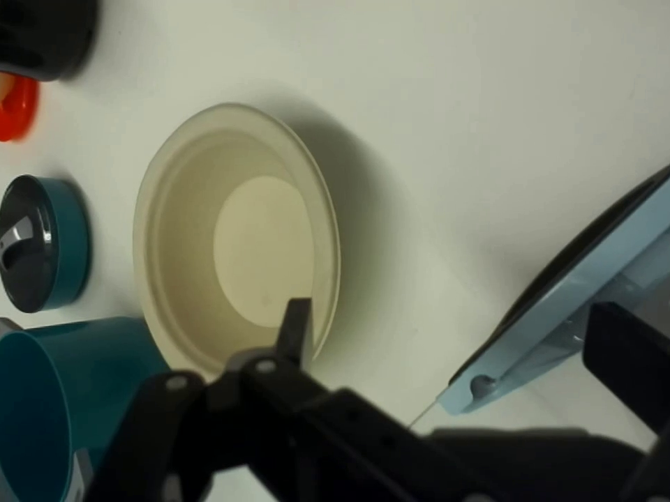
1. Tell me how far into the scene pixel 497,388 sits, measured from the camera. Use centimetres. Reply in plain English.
Relative to the camera, pixel 497,388 sits at a depth of 18.0 cm.
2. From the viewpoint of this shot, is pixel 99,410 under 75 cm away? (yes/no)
yes
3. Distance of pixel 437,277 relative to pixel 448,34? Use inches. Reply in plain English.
The segment joining pixel 448,34 and pixel 437,277 has a length of 4.4 in.
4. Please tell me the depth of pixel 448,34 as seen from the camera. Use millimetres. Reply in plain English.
The z-distance from the camera to pixel 448,34 is 231 mm.
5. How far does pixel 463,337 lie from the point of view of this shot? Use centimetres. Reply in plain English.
The depth of pixel 463,337 is 23.5 cm.
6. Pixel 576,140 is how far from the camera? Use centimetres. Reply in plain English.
Pixel 576,140 sits 20.1 cm from the camera.
